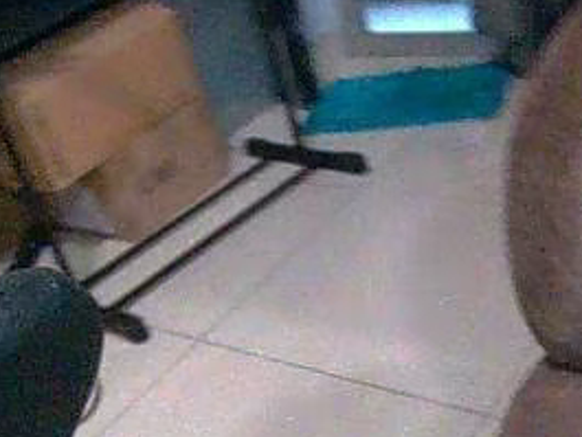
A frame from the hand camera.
Now determine: the surface at (16, 330) or the surface at (565, 174), which is farther from the camera?
the surface at (565, 174)
I'd like to know the distance between the surface at (565, 174) and the surface at (563, 258).
65 mm
what depth is the surface at (563, 258) at
691 mm
What depth would a depth sensor at the camera report for the surface at (576, 231)?
681 mm
